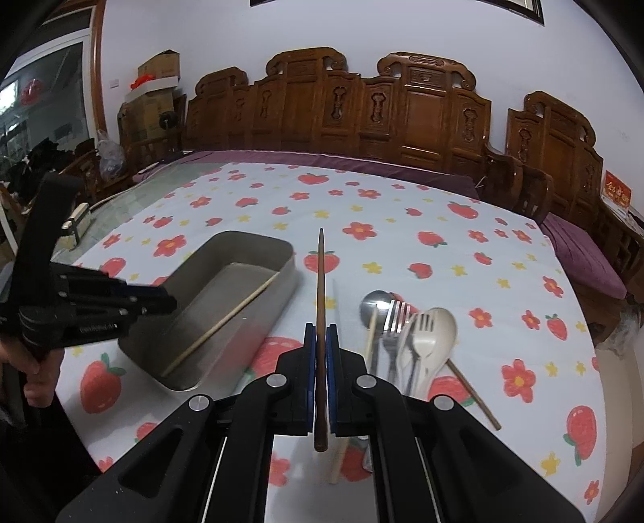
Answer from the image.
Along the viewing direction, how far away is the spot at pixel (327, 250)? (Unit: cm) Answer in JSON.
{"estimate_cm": 37}
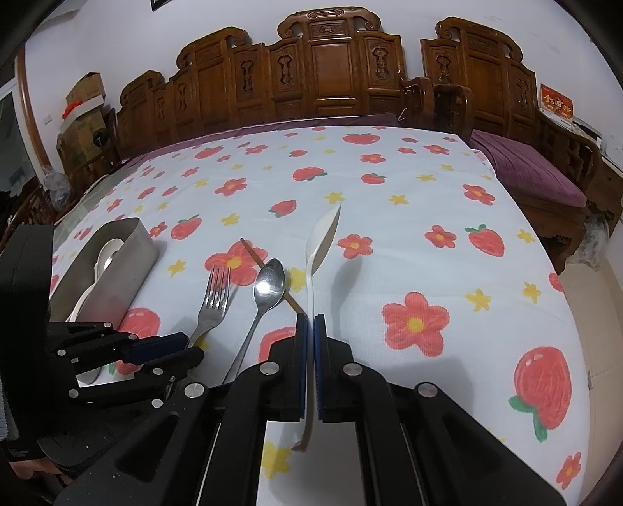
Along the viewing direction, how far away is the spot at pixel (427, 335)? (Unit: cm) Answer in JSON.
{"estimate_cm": 16}
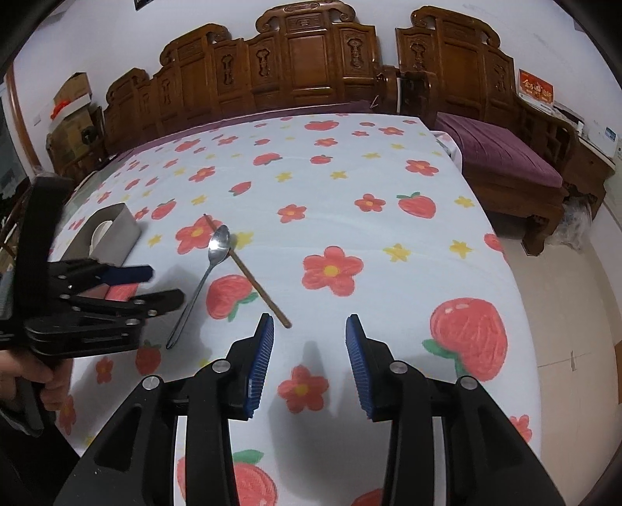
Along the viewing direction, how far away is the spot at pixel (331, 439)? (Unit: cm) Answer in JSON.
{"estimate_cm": 13}
